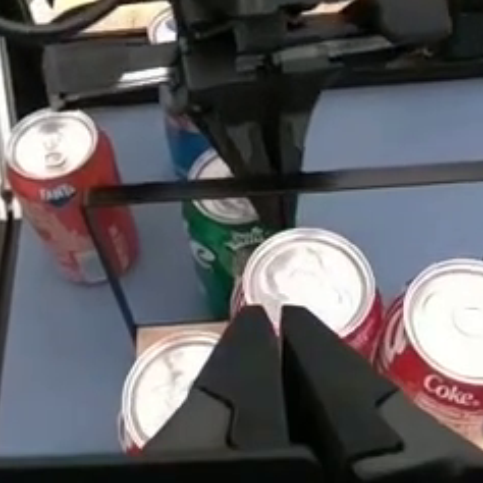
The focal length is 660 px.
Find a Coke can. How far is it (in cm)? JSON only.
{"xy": [304, 270], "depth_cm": 27.7}
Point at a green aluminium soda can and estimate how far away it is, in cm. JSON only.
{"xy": [223, 227], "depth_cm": 34.9}
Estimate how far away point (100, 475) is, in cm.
3.6
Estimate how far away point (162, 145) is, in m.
0.531
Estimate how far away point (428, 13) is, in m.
0.304
